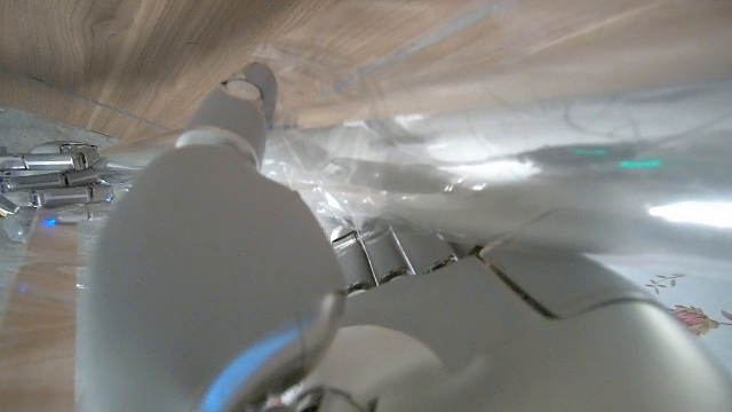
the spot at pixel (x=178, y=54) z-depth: 41.2 cm
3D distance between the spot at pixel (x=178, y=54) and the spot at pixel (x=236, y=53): 9.9 cm
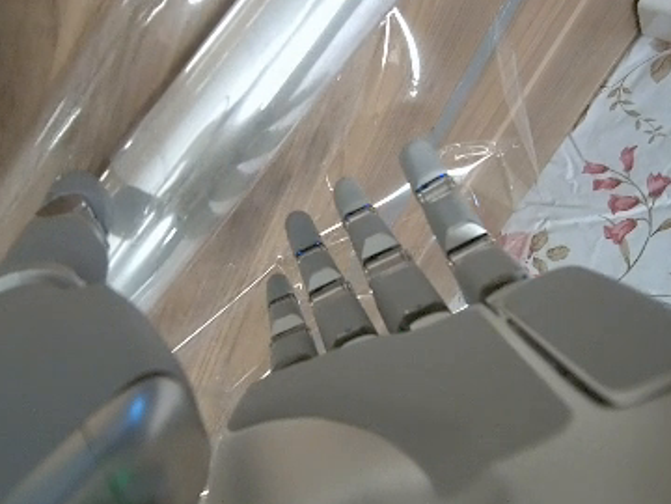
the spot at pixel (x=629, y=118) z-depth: 47.3 cm
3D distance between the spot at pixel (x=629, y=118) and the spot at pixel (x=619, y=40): 7.7 cm
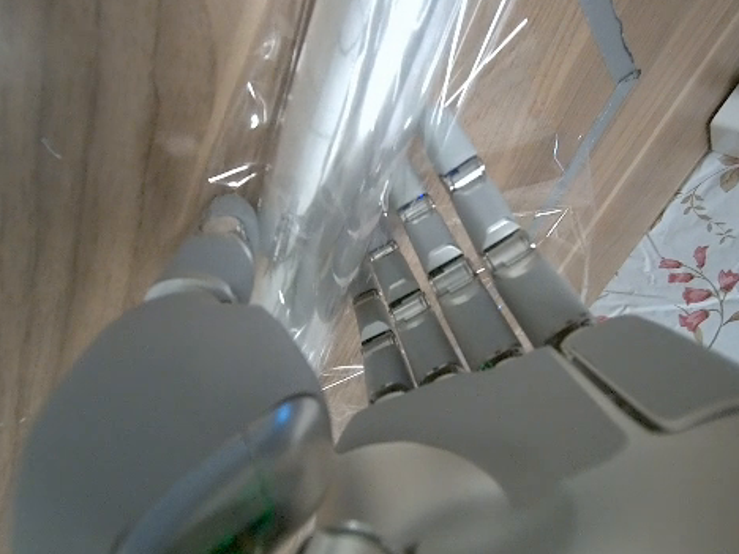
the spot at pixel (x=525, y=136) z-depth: 22.5 cm
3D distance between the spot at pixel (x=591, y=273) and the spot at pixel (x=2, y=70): 49.0 cm
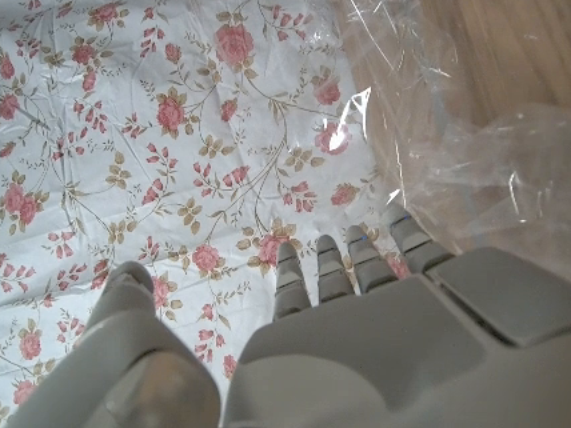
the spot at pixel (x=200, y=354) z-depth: 52.9 cm
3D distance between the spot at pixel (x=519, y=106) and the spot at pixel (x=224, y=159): 50.1 cm
